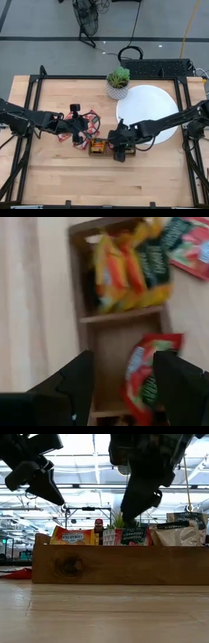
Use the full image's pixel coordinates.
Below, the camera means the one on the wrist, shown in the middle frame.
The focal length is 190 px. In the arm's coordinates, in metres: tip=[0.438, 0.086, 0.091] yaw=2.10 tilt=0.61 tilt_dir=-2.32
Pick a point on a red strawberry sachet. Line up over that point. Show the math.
Red strawberry sachet: pixel (143, 376)
Where the gripper would land: (130, 356)
Error right in the image ≈ 0.011 m
Error up in the image ≈ -0.015 m
Image right, in the arm's axes = (cos(yaw), sin(yaw)) = (cos(2.10), sin(2.10)) = (-0.505, 0.863)
Image up, in the arm's axes = (-sin(yaw), cos(yaw)) = (-0.863, -0.505)
Move = error right · image right + error up · image up = 0.011 · (-0.505, 0.863) + (-0.015) · (-0.863, -0.505) = (0.007, 0.017) m
Target = tip + move = (0.438, 0.086) + (0.007, 0.017) = (0.445, 0.103) m
Length of the move = √(0.007² + 0.017²) = 0.018 m
Lined up to begin with (within 0.02 m)? 0.018 < 0.02, so yes
